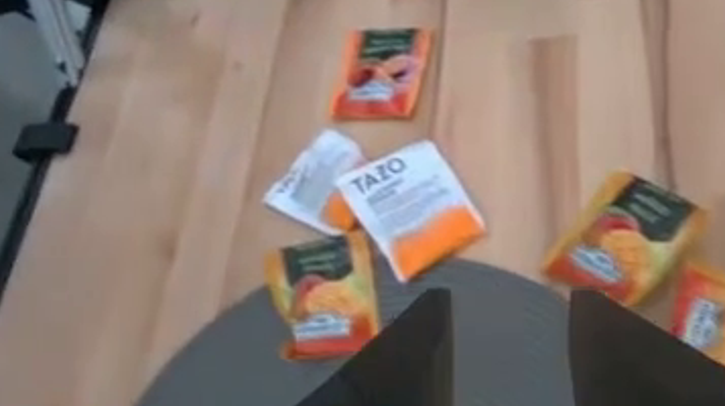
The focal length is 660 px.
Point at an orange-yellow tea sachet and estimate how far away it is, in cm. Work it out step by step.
Position in the image: (321, 271)
Edges: (279, 309), (372, 288)
Size in pixels = sqrt((372 - 279)^2 + (309 - 288)^2) = 95 px
Actual size ≈ 5.8 cm
Distance from the camera = focal length * actual size / size in pixels = 660 * 5.8 / 95 = 40.3 cm
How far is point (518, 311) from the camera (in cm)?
36.2
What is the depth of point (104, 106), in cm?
54.5
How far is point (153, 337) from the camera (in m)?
0.428
